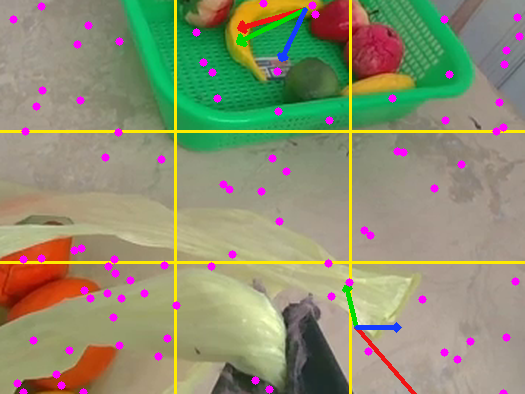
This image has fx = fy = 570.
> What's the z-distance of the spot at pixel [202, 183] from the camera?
54.6 centimeters
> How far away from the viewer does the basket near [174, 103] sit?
46.4 centimeters
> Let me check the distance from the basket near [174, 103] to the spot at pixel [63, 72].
16.3 centimeters
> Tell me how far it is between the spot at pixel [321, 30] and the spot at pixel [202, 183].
27.6 centimeters
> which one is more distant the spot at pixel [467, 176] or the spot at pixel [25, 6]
The spot at pixel [467, 176]
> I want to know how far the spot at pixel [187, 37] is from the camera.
63.2 centimeters
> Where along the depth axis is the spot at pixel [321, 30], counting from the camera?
69.2 centimeters
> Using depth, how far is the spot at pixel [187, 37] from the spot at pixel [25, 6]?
17.4 centimeters
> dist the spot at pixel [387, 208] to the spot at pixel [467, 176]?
13.5 centimeters
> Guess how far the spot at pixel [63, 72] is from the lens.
55.8 centimeters
